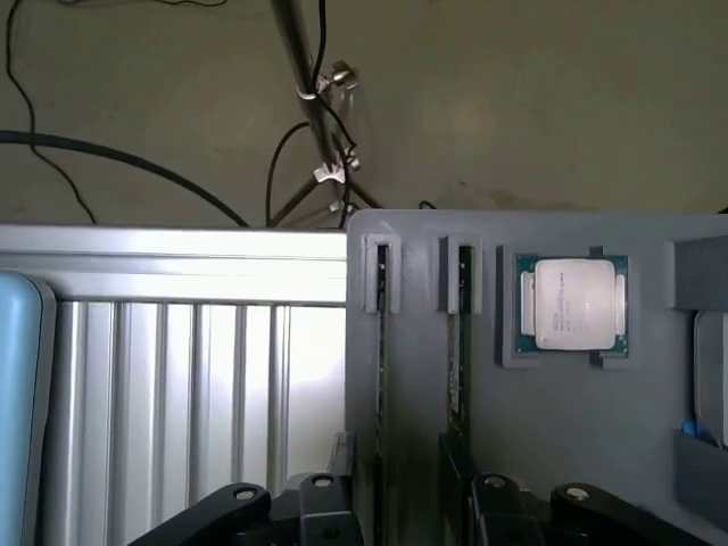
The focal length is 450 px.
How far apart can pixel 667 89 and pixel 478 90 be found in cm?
48.4

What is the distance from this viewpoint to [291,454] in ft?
0.744

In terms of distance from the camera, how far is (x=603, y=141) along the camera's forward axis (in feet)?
3.670

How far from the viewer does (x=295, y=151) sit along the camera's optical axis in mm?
1101

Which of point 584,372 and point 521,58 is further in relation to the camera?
point 521,58

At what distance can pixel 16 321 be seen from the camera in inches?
7.65

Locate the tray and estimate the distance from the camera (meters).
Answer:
[569,431], 0.217 meters

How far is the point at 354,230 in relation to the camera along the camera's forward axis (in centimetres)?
21.8

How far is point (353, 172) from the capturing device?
0.727 meters

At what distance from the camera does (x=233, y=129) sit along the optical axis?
3.633 ft

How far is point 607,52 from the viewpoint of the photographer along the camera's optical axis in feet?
3.705

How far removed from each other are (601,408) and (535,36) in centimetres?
118.1

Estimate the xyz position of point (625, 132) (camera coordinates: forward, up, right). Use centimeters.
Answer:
(112.0, 36.9, 66.2)

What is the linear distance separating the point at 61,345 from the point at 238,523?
19.0cm

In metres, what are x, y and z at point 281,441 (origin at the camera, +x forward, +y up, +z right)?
(0.227, -0.083, -0.041)

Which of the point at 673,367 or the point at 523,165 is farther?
the point at 523,165

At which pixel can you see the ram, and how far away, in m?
[382, 375], 0.214 m

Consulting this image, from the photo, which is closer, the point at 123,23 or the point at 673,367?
the point at 673,367
